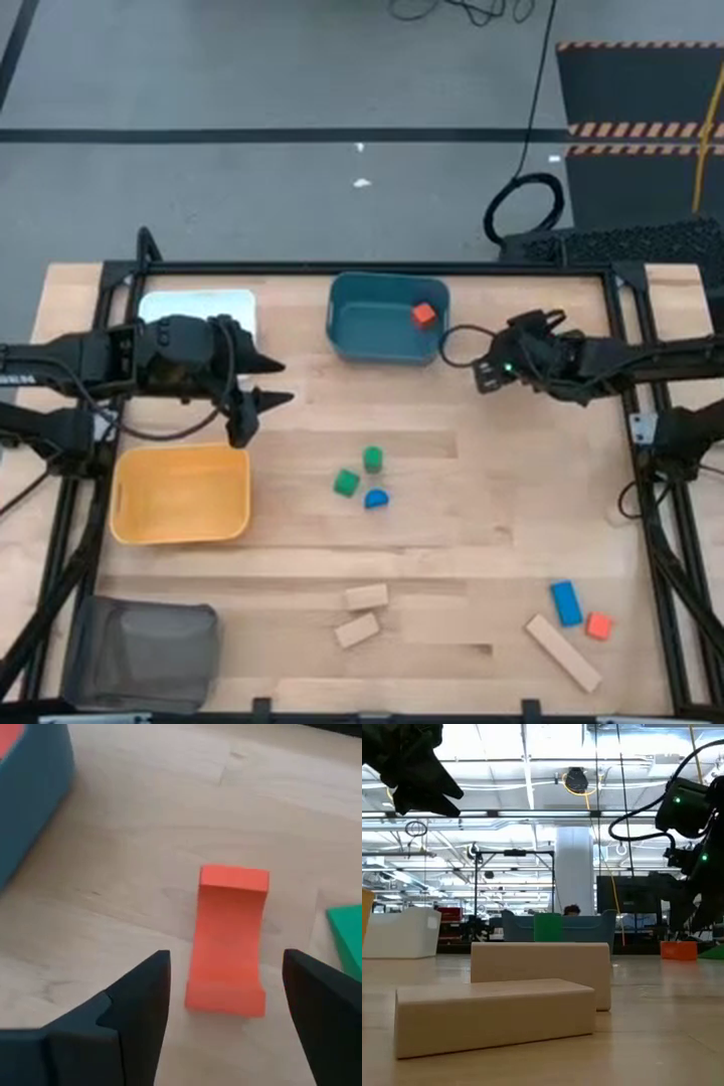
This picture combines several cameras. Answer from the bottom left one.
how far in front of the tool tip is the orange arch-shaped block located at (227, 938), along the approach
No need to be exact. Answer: 3 cm.
